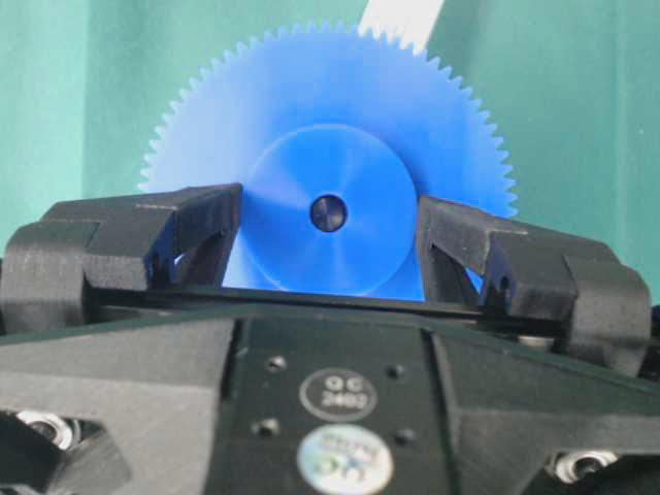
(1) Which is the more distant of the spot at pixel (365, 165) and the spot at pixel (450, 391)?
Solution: It's the spot at pixel (365, 165).
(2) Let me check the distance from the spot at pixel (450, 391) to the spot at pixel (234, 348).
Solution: 3.0 centimetres or so.
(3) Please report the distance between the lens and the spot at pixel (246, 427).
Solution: Looks like 7.7 centimetres.
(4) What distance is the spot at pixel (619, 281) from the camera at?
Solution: The spot at pixel (619, 281) sits about 11.8 centimetres away.
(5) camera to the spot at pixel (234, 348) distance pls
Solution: It's 9.2 centimetres away.
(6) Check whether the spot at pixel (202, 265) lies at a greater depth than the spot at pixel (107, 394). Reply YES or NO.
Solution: YES.
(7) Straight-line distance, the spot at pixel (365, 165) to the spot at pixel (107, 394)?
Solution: That's roughly 10.9 centimetres.
